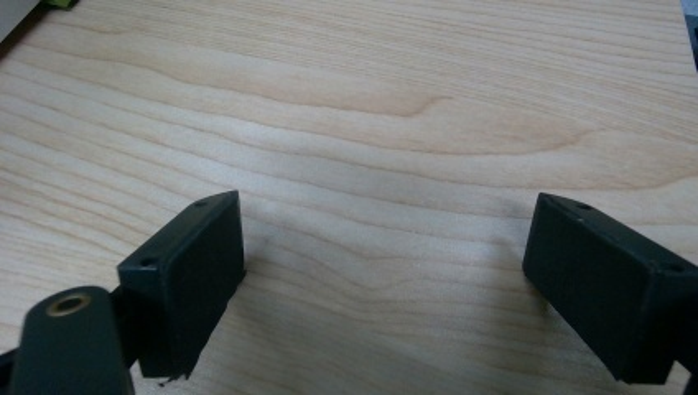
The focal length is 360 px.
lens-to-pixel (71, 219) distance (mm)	108
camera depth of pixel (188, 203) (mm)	111
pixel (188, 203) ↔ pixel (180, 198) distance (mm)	3
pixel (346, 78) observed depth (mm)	135
